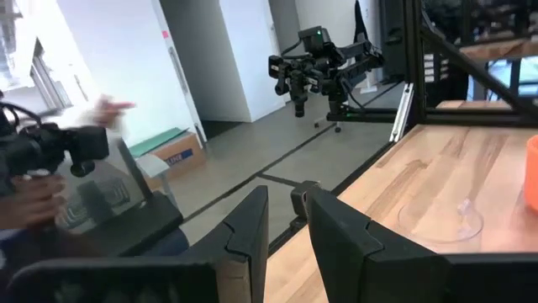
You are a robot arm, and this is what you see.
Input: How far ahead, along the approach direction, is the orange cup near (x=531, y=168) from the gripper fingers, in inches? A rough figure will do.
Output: 8
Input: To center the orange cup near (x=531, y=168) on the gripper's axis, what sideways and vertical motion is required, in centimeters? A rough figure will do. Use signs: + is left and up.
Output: (-32, -8)
